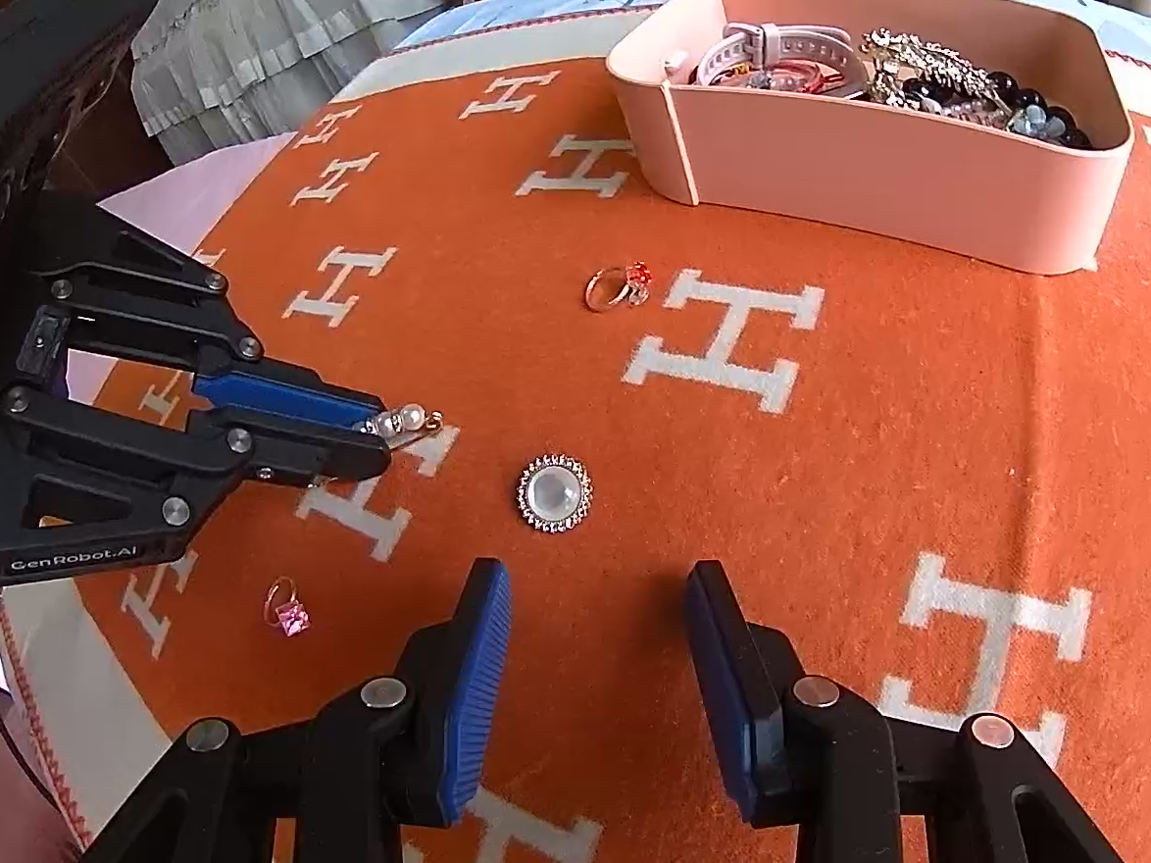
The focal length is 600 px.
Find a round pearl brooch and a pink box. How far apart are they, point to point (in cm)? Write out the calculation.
Round pearl brooch: at (555, 493), depth ~ 15.0 cm
Pink box: at (893, 190), depth ~ 14.9 cm
Offset in the image plane ~ 12.9 cm
Depth offset = 15.0 - 14.9 = 0.1 cm
Straight-line distance = sqrt(offset in the image plane**2 + depth offset**2) = sqrt(12.9**2 + 0.1**2) = 12.9 cm
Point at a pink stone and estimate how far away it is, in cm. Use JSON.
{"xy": [285, 611], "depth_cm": 15.2}
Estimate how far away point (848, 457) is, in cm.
13.4
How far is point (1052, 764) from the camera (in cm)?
8.2
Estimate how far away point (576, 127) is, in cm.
24.9
